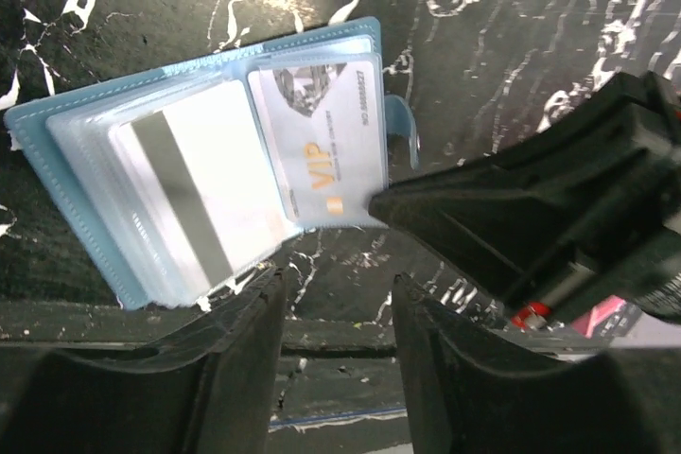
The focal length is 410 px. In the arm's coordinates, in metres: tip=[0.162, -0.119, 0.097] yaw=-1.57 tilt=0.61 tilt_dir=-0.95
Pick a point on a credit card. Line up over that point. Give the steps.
Credit card: at (316, 99)
Where the gripper would land: (268, 204)
Gap right in the image: about 0.023 m
Gap up in the image: about 0.050 m
Image right, in the arm's axes = (cos(yaw), sin(yaw)) = (cos(-1.57), sin(-1.57)) = (0.001, -1.000)
Image up, in the arm's axes = (-sin(yaw), cos(yaw)) = (1.000, 0.001)
Move = gap right * image right + gap up * image up = 0.023 * (0.001, -1.000) + 0.050 * (1.000, 0.001) = (0.050, -0.023) m
New position = tip + move = (0.162, -0.119) + (0.050, -0.023) = (0.212, -0.142) m
Distance to move = sqrt(0.050^2 + (-0.023)^2) = 0.055 m
Already lined up (within 0.02 m)? 0.055 >= 0.02, so no
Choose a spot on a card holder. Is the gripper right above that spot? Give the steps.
Card holder: at (171, 172)
Where the gripper would land: (268, 204)
Gap right in the image: about -0.041 m
Gap up in the image: about 0.027 m
Image right, in the arm's axes = (cos(yaw), sin(yaw)) = (cos(-1.57), sin(-1.57)) = (0.001, -1.000)
Image up, in the arm's axes = (-sin(yaw), cos(yaw)) = (1.000, 0.001)
Move = gap right * image right + gap up * image up = -0.041 * (0.001, -1.000) + 0.027 * (1.000, 0.001) = (0.027, 0.041) m
New position = tip + move = (0.162, -0.119) + (0.027, 0.041) = (0.189, -0.078) m
Distance to move = sqrt(0.027^2 + 0.041^2) = 0.049 m
Lined up (within 0.02 m)? 0.049 >= 0.02, so no
